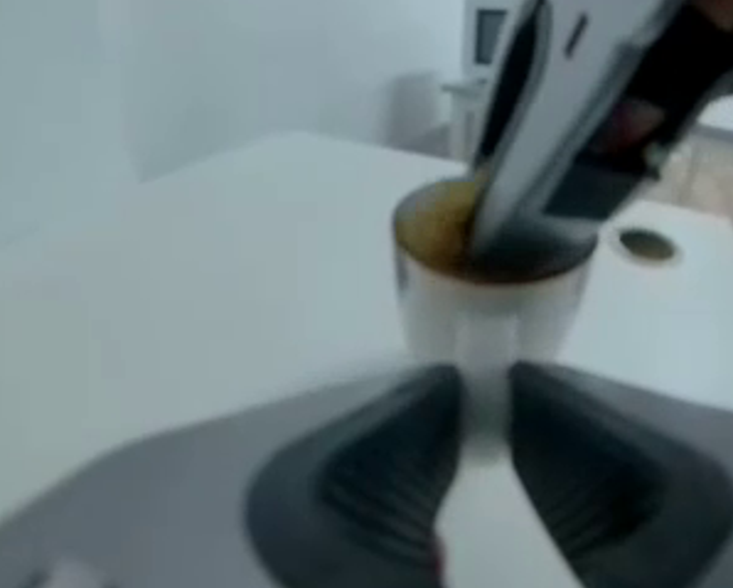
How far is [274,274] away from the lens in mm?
277

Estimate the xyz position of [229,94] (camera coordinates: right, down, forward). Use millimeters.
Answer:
(-273, -349, 634)

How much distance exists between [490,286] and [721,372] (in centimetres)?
16.2

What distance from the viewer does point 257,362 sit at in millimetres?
219

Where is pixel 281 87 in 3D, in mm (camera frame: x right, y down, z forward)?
(-198, -414, 709)

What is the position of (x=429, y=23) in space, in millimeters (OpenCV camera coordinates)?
(162, -870, 982)

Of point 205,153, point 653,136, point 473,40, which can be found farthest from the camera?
point 473,40

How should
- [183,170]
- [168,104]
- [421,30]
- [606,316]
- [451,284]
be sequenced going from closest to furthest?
[451,284] → [606,316] → [183,170] → [168,104] → [421,30]

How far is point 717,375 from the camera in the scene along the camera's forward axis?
15.0 centimetres

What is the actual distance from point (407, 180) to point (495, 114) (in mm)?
254

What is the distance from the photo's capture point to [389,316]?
0.235 metres

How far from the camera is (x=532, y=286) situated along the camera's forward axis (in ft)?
0.366

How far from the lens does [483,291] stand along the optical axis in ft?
0.384

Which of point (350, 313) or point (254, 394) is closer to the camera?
point (254, 394)

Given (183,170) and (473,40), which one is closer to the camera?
(183,170)

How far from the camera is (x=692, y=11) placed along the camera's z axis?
0.140 ft

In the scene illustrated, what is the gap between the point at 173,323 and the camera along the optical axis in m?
0.247

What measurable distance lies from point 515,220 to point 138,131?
0.647 metres

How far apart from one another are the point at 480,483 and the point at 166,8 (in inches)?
27.95

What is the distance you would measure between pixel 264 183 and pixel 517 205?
34.9cm

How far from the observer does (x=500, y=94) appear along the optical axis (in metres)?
0.118

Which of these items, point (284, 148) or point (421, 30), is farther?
point (421, 30)

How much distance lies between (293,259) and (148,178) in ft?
1.521
